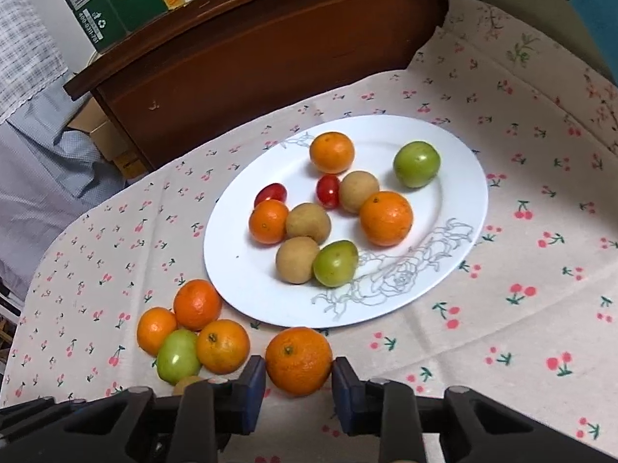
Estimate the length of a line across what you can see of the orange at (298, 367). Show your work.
Real span ~ 2.8 cm
Endpoints: (298, 327), (298, 396)
Span in the image = 396 - 327 = 69 px
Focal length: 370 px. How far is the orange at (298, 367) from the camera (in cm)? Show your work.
Distance = focal length * real span / span in the image = 370 * 2.8 / 69 = 15.0 cm
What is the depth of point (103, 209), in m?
0.413
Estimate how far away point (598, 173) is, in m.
0.170
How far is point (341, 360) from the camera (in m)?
0.136
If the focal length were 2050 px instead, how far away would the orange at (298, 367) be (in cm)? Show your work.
Distance = focal length * real span / span in the image = 2050 * 2.8 / 69 = 83.2 cm
